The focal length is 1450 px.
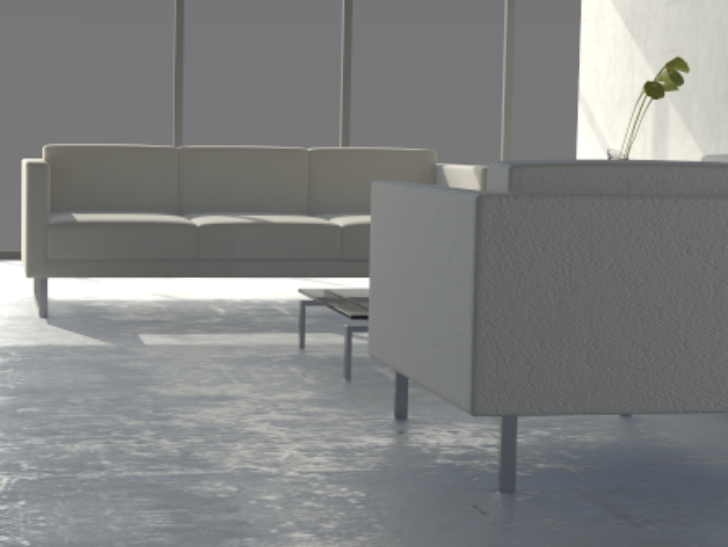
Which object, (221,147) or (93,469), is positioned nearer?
(93,469)

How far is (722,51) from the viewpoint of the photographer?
6.09 metres

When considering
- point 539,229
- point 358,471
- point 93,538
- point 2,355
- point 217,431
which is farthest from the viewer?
point 2,355

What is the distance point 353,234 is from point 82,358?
1.54 meters

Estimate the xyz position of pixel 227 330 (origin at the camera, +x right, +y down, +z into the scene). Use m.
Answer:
(-0.49, 0.21, 5.21)

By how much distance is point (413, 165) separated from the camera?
20.8ft

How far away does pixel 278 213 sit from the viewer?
622 cm

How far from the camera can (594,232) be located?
9.58 feet

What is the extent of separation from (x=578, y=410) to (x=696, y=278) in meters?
0.35

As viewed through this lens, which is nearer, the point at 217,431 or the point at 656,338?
the point at 656,338

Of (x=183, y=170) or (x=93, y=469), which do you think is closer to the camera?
(x=93, y=469)

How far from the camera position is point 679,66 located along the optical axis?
19.7 ft

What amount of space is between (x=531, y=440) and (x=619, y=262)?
0.68m

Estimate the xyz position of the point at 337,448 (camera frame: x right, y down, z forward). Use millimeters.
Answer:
(-63, 394, 3294)

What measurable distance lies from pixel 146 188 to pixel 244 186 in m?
0.42

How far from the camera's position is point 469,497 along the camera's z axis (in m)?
2.89

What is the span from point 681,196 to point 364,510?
0.89m

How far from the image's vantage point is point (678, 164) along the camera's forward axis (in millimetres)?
3037

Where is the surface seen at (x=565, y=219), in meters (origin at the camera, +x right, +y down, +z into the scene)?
(0.39, -0.11, 2.90)

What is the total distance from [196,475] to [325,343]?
1993mm

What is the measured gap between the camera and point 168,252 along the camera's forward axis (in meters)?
5.50

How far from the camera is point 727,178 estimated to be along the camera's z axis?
10.0 ft

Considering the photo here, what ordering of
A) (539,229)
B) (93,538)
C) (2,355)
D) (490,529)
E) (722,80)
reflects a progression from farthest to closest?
1. (722,80)
2. (2,355)
3. (539,229)
4. (490,529)
5. (93,538)
